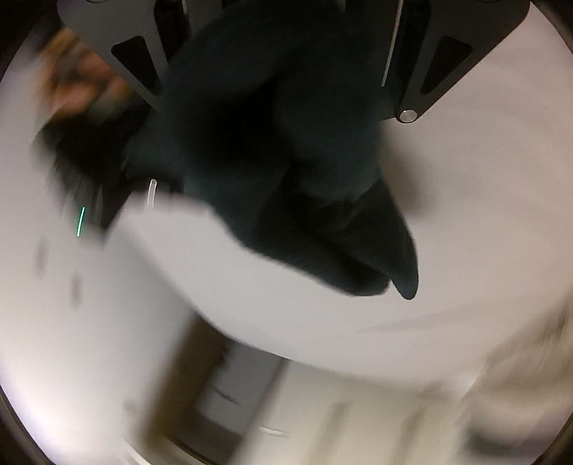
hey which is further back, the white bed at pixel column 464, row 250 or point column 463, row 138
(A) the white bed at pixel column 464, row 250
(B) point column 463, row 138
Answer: (A) the white bed at pixel column 464, row 250
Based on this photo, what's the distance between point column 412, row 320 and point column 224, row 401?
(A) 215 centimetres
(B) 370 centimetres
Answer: (B) 370 centimetres
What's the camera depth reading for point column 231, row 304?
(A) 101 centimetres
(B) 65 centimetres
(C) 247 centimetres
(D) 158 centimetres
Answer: (B) 65 centimetres
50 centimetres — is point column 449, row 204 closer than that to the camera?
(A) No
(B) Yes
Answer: (B) Yes
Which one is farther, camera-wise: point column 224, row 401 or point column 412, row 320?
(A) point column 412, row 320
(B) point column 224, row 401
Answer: (B) point column 224, row 401
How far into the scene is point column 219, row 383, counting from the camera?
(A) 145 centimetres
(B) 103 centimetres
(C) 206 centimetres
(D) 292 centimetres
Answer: (D) 292 centimetres
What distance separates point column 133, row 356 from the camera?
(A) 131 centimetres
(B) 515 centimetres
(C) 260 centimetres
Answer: (A) 131 centimetres
